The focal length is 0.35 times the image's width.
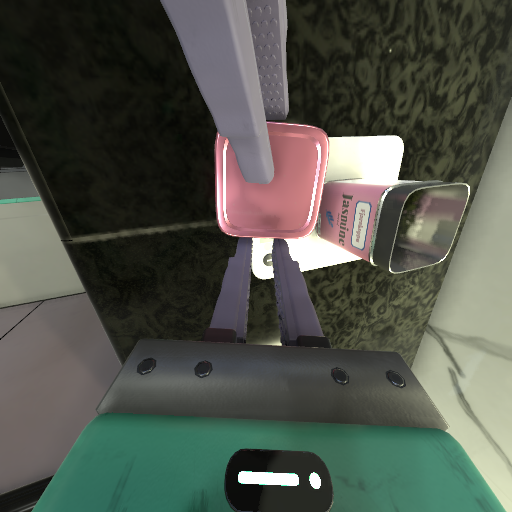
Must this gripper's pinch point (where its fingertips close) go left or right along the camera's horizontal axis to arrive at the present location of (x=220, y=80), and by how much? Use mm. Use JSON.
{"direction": "left", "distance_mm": 17}

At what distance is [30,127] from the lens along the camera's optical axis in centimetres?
16.8

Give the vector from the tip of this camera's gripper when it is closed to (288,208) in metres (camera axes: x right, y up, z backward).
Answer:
(0.018, 0.027, 0.023)

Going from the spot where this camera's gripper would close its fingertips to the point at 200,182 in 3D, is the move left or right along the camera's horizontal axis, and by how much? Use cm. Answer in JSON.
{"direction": "left", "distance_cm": 6.8}

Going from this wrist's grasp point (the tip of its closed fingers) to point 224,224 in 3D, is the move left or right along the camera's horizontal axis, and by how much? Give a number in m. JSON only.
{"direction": "left", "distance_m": 0.029}

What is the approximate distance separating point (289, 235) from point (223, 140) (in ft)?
0.258

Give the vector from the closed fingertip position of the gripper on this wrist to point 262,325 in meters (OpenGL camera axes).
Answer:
(0.005, -0.123, -0.161)

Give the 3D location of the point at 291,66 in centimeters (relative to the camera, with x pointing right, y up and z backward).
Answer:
(3.7, 19.8, -20.7)

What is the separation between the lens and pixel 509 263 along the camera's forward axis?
338 millimetres

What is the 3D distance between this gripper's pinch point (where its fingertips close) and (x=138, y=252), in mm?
155

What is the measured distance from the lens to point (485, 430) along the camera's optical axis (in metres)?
0.411

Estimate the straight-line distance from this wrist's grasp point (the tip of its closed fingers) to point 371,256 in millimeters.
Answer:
104

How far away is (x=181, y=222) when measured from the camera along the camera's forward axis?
232 millimetres

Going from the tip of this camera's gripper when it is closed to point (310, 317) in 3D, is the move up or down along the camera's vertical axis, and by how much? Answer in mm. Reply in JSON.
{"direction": "down", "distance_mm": 35}

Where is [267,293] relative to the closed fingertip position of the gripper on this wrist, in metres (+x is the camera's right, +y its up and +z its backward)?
(0.012, -0.066, -0.140)

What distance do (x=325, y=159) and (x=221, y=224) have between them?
0.084 metres

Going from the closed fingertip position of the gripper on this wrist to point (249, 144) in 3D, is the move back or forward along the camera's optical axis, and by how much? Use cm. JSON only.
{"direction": "back", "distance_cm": 7.7}

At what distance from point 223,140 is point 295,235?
8.1 cm

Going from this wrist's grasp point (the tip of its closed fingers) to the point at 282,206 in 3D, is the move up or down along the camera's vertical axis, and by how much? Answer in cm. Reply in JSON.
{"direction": "up", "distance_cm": 2.8}

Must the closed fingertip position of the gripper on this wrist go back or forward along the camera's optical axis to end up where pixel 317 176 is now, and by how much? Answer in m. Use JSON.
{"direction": "back", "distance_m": 0.031}
